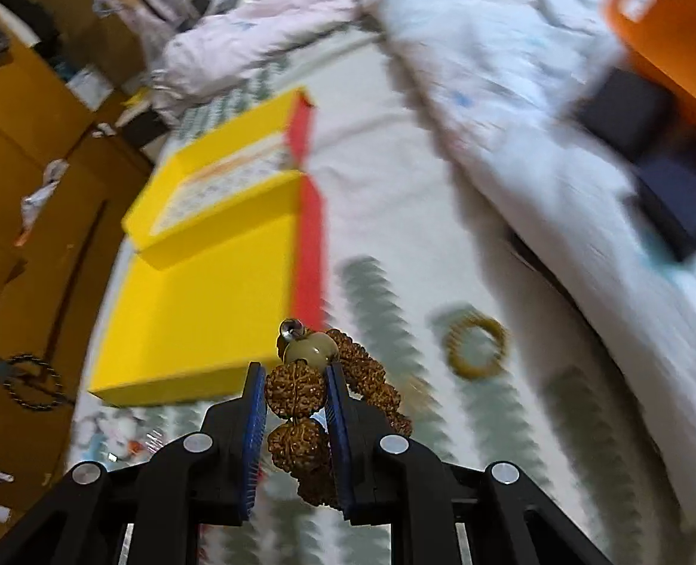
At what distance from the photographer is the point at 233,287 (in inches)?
18.56

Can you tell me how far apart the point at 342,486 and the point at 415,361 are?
257mm

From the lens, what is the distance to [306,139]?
21.04 inches

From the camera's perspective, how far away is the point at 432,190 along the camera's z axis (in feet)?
1.39

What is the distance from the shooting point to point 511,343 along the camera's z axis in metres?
0.30

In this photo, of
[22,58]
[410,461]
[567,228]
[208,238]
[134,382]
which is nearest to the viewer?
[410,461]

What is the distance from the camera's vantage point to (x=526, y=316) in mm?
311

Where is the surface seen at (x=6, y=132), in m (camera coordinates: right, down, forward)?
(-1.321, -0.613, 0.900)

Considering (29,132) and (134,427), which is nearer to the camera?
(134,427)

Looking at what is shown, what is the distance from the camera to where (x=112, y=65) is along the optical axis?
1.44 m

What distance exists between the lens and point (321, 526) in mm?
273

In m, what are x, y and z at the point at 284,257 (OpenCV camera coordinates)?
(-0.079, -0.032, 0.460)

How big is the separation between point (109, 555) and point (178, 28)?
66.07 inches

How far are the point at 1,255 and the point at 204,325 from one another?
873mm

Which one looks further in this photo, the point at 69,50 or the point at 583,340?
the point at 69,50

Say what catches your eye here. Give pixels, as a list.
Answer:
- brown seed bracelet [300, 407]

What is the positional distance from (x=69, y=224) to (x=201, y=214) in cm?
92.6

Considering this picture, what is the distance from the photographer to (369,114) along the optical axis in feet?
1.77
